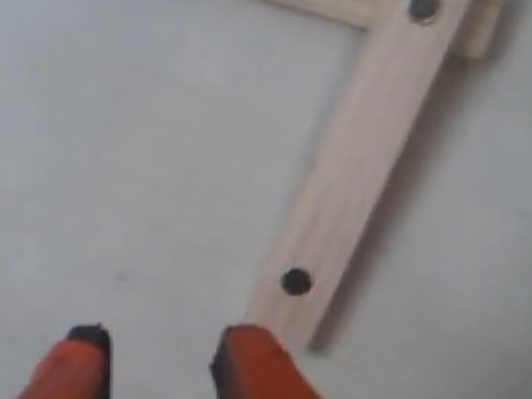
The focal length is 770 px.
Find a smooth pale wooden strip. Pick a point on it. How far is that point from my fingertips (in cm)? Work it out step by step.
Where the fingertips would meet: at (168, 382), depth ≈ 12.0 cm
Smooth pale wooden strip: at (402, 55), depth ≈ 18.3 cm
Forward = object depth − fingertip depth = 18.3 − 12.0 = 6.3 cm
Right of the fingertips ≈ 5.5 cm
Down from the fingertips ≈ -6.0 cm
Distance = √(forward² + right² + down²) = √(6.3² + 5.5² + (-6.0)²) = 10.3 cm
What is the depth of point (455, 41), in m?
0.18
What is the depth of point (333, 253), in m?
0.19
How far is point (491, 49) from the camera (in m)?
0.19
